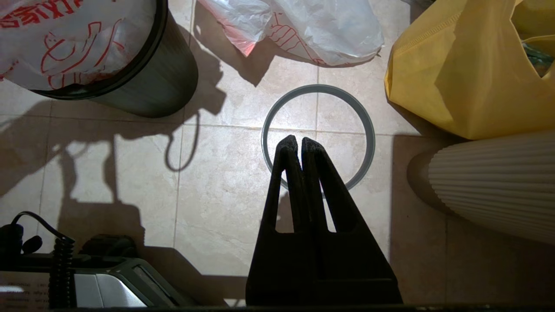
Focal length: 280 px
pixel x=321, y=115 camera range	0.633m
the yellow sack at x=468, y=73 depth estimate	0.455m
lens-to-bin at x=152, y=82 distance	0.449m
